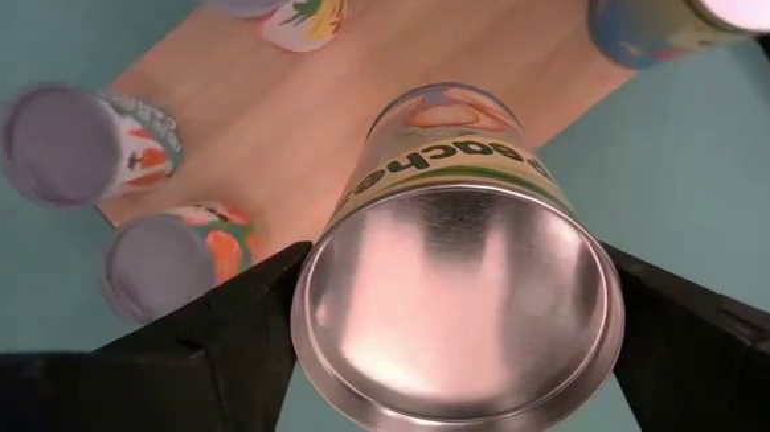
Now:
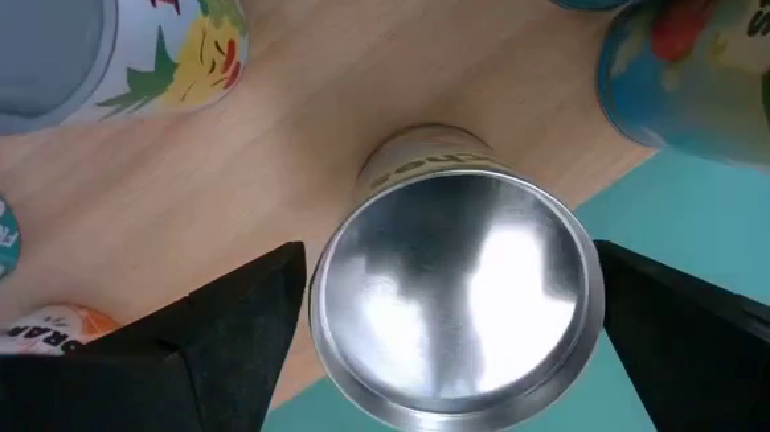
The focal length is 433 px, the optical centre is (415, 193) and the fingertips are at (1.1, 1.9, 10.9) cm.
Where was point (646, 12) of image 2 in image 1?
out of view
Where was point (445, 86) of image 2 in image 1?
[471, 36]
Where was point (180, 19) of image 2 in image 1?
out of view
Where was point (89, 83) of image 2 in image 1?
out of view
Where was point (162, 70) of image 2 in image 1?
out of view
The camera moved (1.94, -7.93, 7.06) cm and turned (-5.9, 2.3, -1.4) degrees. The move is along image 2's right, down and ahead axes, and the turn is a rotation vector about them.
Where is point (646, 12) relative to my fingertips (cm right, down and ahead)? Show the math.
Same point in image 1: out of view, so can't triangulate
Depth by eye ~ 15.1 cm
Right of the camera ~ 8.2 cm
Down from the camera ~ -6.4 cm
Offset = (right, down, depth) - fingertips = (8.2, -6.4, 15.1) - (1.1, 1.9, 10.9) = (7.1, -8.3, 4.2) cm
If I closed now, would that point be between the fingertips? no
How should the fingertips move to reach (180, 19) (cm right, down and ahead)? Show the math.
Same point in image 1: out of view, so can't triangulate
Depth by eye ~ 11.6 cm
Right of the camera = (x - centre x) * depth / focal length = (180 - 415) * 11.6 / 433 = -6.3 cm
Down from the camera = (y - centre y) * depth / focal length = (19 - 193) * 11.6 / 433 = -4.7 cm
Offset = (right, down, depth) - fingertips = (-6.3, -4.7, 11.6) - (1.1, 1.9, 10.9) = (-7.4, -6.6, 0.7) cm
If I closed now, would that point be between the fingertips? no
